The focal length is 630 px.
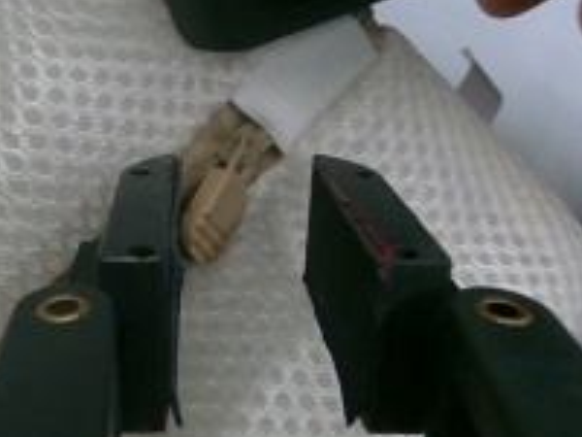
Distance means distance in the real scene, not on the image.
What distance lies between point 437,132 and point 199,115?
50 millimetres

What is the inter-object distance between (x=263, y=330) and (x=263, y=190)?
25 mm

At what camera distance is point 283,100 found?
11.2 centimetres

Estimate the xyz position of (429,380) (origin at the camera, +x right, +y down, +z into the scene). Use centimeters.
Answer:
(1.5, 1.8, 7.6)

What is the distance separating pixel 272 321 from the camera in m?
0.114

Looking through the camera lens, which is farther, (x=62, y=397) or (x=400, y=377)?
(x=400, y=377)

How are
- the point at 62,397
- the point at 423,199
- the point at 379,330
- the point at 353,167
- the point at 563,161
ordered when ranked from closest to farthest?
the point at 62,397
the point at 379,330
the point at 353,167
the point at 423,199
the point at 563,161

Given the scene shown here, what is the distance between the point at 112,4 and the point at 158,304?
2.16 inches

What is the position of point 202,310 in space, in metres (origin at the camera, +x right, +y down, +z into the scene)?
(-0.017, 0.017, 0.116)

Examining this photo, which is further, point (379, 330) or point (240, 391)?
point (240, 391)

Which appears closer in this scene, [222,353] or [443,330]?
[443,330]

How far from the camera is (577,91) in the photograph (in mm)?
241

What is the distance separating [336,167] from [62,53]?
0.165 feet

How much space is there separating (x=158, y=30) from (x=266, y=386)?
6.5cm

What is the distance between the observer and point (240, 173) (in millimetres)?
114

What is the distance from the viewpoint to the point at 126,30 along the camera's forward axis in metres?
0.101

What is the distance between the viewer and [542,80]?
23.6cm

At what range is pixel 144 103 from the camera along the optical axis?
104 mm

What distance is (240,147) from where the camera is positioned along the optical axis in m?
0.113

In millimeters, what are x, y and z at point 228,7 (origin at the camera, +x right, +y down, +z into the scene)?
(-9, -31, 92)

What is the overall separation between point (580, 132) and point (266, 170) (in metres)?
0.151

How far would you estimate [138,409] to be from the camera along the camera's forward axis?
7.1 cm

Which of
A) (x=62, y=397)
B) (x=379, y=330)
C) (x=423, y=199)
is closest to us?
(x=62, y=397)
